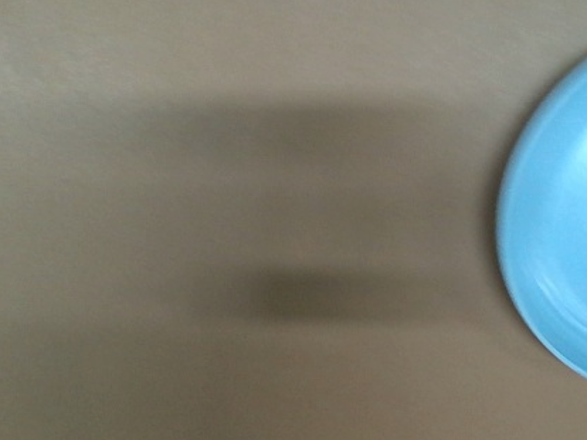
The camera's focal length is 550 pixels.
(1) Looking at this photo, what's the depth of point 552,205? A rough figure will do. Spell it out.
Solution: Twenty-eight centimetres.
(2) How far from the camera would you say point 309,207 is? A rough figure will do. Spell it out.
Solution: Thirty-two centimetres.
(3) I need to know if point 501,287 is closer than 10 centimetres to the camera. Write 1 for yes and 0 for no.
Solution: 0
(4) Tell me if point 319,12 is farther away than point 74,102. Write 1 for yes and 0 for no.
Solution: 0
(5) i need the depth for point 163,165
A rough figure will do. Spell it out.
Solution: Thirty-four centimetres.
(6) Less than 10 centimetres from the camera: is that where point 318,24 is? Write 1 for yes and 0 for no.
Solution: 0
